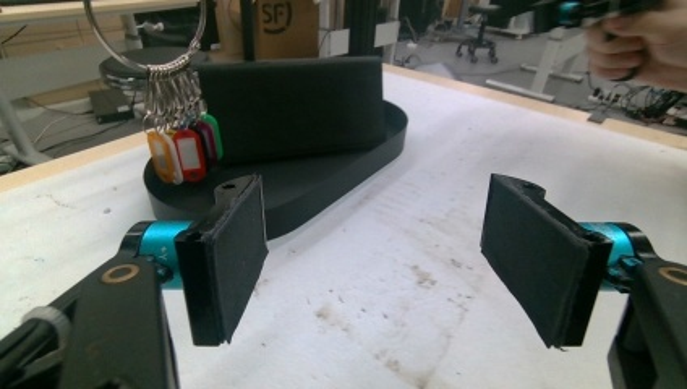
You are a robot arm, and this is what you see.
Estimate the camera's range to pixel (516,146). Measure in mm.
Roughly 422 mm
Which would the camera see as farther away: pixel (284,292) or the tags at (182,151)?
The tags at (182,151)
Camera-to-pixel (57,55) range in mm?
Roughly 1405 mm
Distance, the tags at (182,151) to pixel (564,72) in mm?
Roughly 3286 mm
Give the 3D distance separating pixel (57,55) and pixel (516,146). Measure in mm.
Roughly 1751 mm
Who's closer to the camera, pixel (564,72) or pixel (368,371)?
Pixel (368,371)
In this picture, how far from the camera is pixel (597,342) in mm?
Roughly 211 mm
